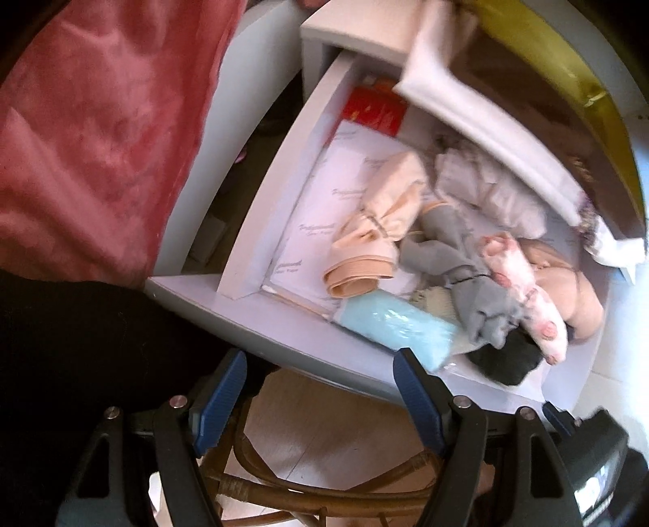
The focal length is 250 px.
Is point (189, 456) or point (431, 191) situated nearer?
point (189, 456)

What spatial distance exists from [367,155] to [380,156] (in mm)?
14

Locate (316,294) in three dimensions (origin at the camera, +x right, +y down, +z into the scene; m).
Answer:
(-0.003, 0.015, 0.225)

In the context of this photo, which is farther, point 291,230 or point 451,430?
point 291,230

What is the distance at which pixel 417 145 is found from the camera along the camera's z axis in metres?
0.23

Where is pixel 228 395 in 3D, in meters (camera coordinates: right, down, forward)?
(-0.036, 0.047, 0.086)

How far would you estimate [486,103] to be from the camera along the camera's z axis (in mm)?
122

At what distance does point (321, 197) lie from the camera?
23.0 centimetres

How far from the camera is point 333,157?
0.23 meters

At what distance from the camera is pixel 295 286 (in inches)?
8.91

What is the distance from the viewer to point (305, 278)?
0.23m

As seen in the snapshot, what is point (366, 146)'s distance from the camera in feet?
0.76

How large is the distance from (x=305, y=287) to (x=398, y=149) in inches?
6.86

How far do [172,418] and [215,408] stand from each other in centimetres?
1.7

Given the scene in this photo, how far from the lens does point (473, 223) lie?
0.22 m

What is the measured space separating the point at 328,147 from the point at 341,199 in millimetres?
60

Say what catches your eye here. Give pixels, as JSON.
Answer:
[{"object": "open drawer", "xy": [283, 324]}, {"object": "peach roll", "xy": [373, 243]}]
